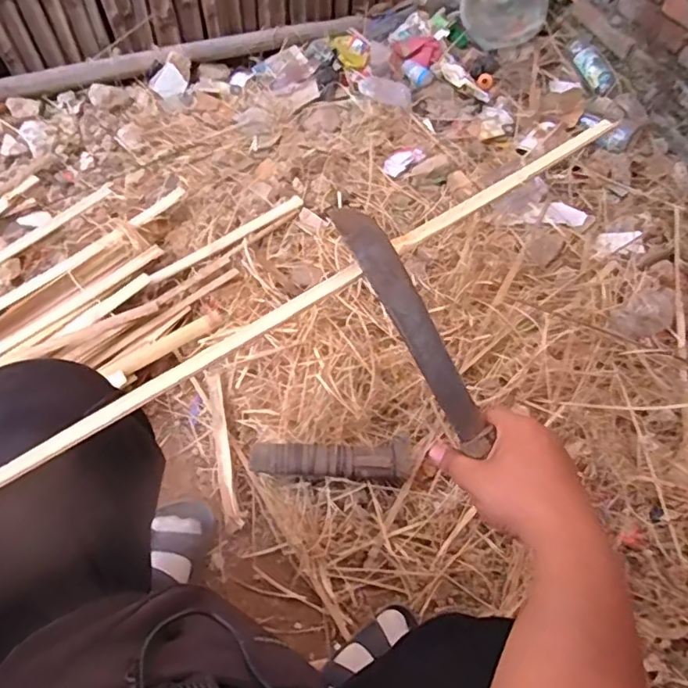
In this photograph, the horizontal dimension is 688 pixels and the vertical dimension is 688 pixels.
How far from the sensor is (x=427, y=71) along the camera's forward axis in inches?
51.50

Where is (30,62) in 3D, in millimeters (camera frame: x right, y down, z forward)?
(-647, -581, 1150)

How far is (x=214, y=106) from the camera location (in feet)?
3.99

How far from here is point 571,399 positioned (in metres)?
0.88

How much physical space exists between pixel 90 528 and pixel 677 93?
4.401ft

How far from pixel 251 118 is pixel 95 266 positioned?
0.49m

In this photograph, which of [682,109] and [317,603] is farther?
[682,109]

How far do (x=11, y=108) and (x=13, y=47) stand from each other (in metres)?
0.12

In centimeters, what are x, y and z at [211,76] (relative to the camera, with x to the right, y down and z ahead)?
(-29.9, -60.4, 125.5)

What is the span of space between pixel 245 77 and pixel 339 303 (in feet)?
2.21

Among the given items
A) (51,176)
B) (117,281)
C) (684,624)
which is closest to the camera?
(684,624)

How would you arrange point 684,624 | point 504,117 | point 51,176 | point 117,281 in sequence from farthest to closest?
point 504,117, point 51,176, point 117,281, point 684,624

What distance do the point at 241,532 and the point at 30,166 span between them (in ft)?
2.70

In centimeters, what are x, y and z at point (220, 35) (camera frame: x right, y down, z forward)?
(-28.3, -70.4, 126.9)

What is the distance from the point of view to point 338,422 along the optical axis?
83.6 centimetres

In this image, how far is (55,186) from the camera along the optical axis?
107.4cm

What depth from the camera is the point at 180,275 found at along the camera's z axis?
98.7cm

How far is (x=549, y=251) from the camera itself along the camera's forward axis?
104.2 cm

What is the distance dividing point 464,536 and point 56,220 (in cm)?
88.5

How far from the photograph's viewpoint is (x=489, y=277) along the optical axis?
941 mm

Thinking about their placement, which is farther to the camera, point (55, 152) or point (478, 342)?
point (55, 152)

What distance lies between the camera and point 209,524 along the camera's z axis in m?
0.79

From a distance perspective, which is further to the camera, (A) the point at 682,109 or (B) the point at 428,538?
(A) the point at 682,109
